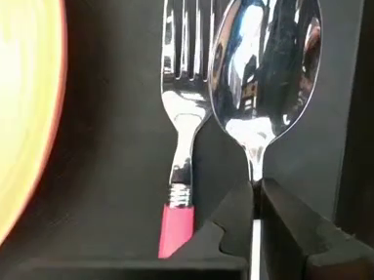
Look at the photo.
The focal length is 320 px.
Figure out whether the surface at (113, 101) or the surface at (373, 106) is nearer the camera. the surface at (373, 106)
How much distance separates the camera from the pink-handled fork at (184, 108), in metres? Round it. 0.14 m
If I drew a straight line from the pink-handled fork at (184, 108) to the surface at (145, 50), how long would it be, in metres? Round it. 0.03 m
